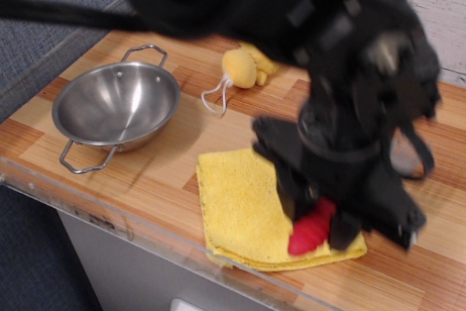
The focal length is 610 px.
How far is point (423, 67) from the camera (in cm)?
24.3
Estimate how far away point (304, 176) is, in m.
0.327
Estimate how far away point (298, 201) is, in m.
0.339
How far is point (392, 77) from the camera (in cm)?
21.6
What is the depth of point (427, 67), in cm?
24.3
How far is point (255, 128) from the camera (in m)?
0.321
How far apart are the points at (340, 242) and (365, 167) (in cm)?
6.0
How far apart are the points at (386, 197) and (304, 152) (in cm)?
4.7
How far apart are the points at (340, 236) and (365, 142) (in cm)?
8.3
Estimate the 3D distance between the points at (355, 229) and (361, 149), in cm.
6.4
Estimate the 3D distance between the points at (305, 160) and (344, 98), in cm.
7.0
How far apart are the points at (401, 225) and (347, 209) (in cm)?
3.3
